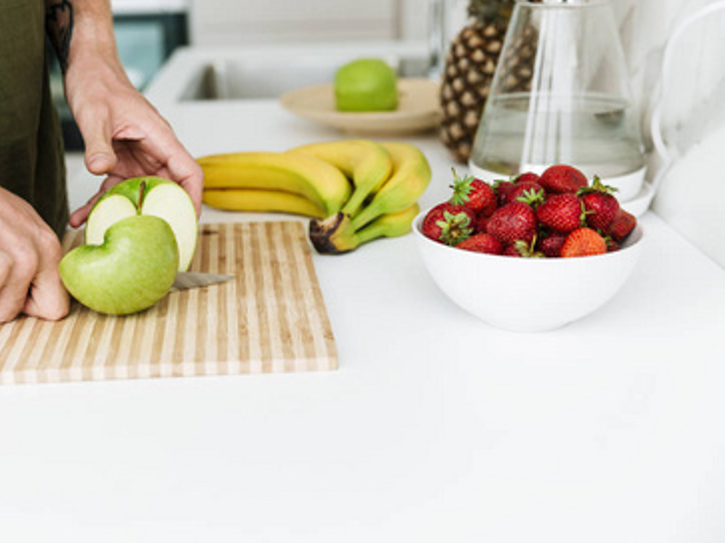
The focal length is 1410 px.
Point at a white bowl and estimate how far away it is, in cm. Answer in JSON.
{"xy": [528, 282], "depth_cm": 92.3}
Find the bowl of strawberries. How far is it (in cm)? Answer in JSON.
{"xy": [530, 248], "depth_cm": 93.3}
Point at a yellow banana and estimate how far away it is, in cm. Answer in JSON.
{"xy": [278, 176], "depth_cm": 123.1}
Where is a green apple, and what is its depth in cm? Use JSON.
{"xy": [124, 266], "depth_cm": 94.6}
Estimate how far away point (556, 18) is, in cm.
116.8
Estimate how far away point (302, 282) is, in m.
1.038
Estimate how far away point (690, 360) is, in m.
0.927
